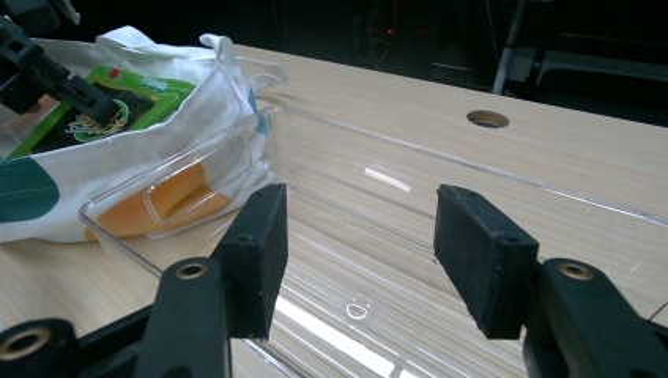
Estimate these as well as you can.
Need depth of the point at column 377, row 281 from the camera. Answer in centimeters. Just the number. 23.1
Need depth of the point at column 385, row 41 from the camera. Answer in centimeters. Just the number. 181.3
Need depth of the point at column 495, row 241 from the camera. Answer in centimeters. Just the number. 7.2
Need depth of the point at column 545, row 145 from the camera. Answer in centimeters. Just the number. 36.6
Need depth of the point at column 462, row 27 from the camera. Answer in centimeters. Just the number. 172.6
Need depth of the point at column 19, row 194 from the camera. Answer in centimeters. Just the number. 20.7
